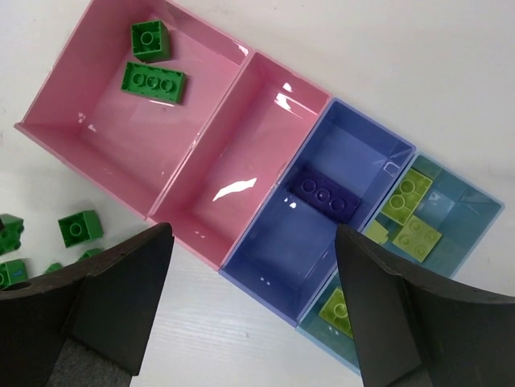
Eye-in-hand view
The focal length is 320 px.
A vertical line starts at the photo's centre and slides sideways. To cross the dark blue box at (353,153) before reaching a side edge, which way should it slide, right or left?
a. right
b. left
a

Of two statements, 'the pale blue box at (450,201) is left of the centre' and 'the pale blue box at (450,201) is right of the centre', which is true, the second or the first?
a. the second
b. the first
a

